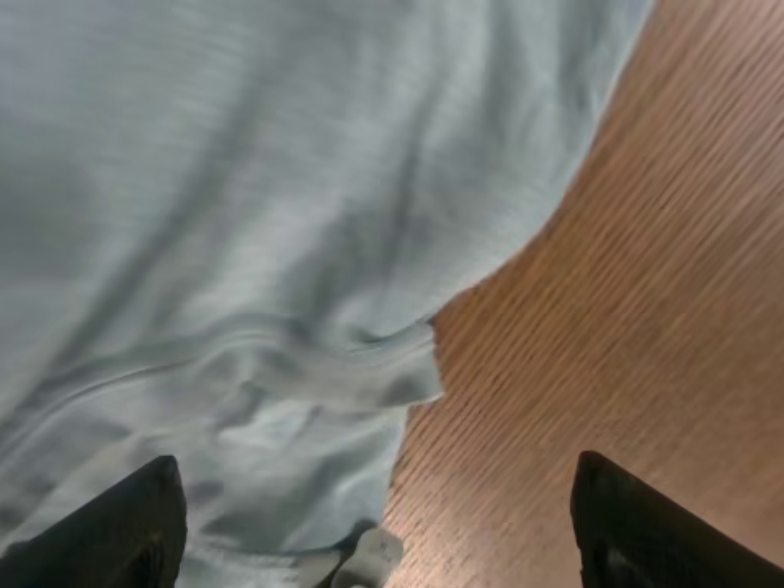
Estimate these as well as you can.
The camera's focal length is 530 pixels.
Q1. Is the cloth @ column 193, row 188 less than 0.2 meters from where the fingers end? (Y/N)
A1. Y

